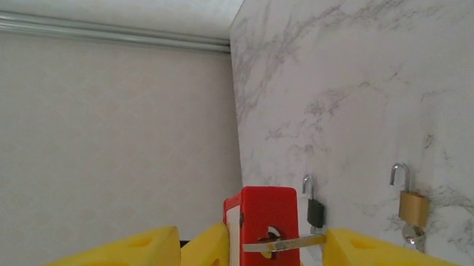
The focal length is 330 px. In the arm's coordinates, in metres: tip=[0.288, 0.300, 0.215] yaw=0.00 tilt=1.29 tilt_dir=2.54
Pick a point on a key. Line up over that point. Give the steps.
Key: pixel (285, 245)
Going straight down, the gripper lands at: (297, 240)
Gap right in the image ≈ -0.005 m
Gap up in the image ≈ -0.002 m
Image right, in the arm's axes = (cos(yaw), sin(yaw)) = (cos(0.00), sin(0.00)) = (1.000, 0.000)
Image up, in the arm's axes = (-sin(yaw), cos(yaw)) = (0.000, 1.000)
Move = gap right × image right + gap up × image up = -0.005 × (1.000, 0.000) + (-0.002) × (0.000, 1.000) = (-0.005, -0.002) m
Target = tip + move = (0.288, 0.300) + (-0.005, -0.002) = (0.283, 0.298) m
Distance to move = √((-0.005)² + (-0.002)²) = 0.005 m
Lined up already (within 0.02 m)? 0.005 < 0.02, so yes
